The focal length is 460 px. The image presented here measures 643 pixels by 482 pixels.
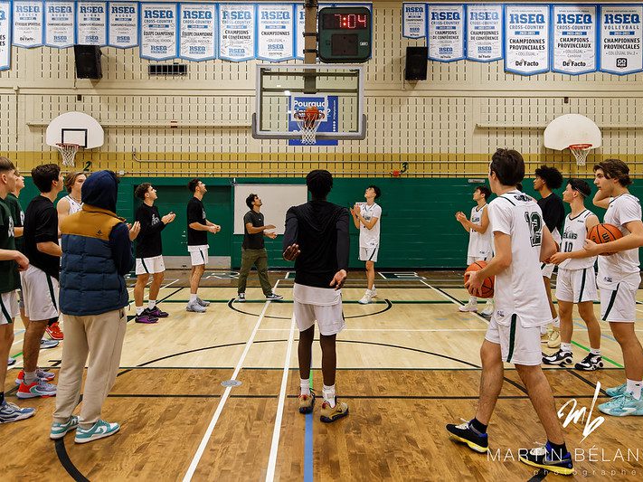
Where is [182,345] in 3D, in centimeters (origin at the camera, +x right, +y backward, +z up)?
(-165, -551, -125)

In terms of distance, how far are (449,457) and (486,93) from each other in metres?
11.7

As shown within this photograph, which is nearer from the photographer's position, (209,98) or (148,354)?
(148,354)

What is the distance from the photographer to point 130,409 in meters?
3.66

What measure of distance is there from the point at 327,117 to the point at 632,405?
6.14 meters

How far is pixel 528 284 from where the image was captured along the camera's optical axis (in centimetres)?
277

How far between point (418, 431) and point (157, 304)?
19.5 feet

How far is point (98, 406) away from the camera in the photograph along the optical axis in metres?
3.13

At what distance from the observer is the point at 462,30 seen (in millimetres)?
12427

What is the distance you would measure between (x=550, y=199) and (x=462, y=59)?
8639mm

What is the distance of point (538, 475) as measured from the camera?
2.70m

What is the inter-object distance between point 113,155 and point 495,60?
10.8m

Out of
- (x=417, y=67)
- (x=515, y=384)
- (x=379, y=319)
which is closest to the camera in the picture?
(x=515, y=384)

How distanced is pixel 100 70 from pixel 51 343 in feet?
31.2

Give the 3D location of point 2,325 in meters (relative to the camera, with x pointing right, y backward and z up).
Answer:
(-2.29, -3.35, -0.60)

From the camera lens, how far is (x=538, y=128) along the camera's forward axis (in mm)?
12564

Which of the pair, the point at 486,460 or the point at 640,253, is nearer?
the point at 486,460

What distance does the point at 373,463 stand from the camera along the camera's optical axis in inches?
112

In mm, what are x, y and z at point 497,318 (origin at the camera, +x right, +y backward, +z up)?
(1121, -2894, -494)

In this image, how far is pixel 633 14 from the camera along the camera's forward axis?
12.3 m

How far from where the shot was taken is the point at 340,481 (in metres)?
2.64

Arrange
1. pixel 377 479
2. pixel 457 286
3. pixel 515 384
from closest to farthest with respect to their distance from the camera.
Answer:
1. pixel 377 479
2. pixel 515 384
3. pixel 457 286

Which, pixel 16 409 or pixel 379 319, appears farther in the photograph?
pixel 379 319
